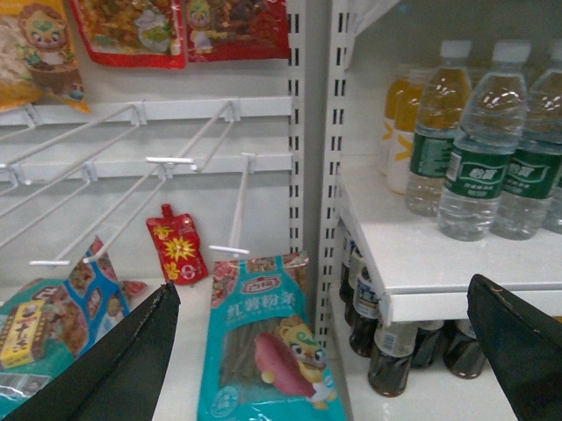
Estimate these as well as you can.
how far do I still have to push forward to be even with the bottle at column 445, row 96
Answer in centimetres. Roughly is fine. It's 35 centimetres.
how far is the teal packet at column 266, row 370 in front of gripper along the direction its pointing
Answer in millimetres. The teal packet at column 266, row 370 is 243 millimetres ahead.
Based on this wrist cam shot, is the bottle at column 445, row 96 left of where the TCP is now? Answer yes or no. no
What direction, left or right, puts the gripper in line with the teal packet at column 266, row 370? Left, as far as I can tell.
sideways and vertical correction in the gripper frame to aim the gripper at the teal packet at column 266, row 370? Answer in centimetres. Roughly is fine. Move the gripper 4 centimetres to the left and 37 centimetres down.
